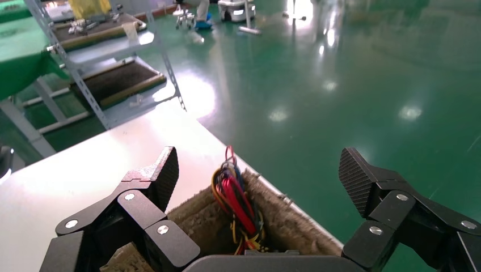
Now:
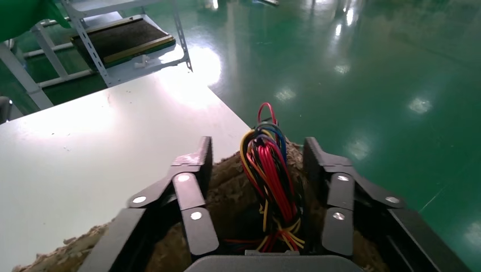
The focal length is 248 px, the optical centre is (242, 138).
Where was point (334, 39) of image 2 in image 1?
[318, 60]
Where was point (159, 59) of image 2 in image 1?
[152, 97]
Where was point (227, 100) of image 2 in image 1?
[219, 129]
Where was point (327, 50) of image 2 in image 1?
[312, 70]
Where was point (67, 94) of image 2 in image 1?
[67, 138]
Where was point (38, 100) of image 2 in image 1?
[40, 148]
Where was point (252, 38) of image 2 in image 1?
[240, 67]
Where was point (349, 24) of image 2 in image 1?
[330, 45]
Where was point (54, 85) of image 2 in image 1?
[54, 130]
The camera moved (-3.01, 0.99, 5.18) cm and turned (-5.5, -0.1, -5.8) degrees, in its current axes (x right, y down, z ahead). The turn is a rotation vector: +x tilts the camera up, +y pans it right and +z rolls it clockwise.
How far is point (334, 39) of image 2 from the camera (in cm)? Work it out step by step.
In image 1: (318, 60)
Lens distortion: small
With the camera's turn undone = (318, 60) rotated by (5.5, 0.1, 5.8) degrees = (330, 41)
Parallax in x = 330 - 334 = -4 px, too small to triangulate
Depth by eye ≈ 251.6 cm
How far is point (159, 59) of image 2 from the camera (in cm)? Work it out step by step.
In image 1: (152, 97)
Lens distortion: small
With the camera's turn undone = (152, 97) rotated by (5.5, 0.1, 5.8) degrees = (156, 63)
Parallax in y = 63 - 59 = 4 px, too small to triangulate
Depth by eye ≈ 151.1 cm
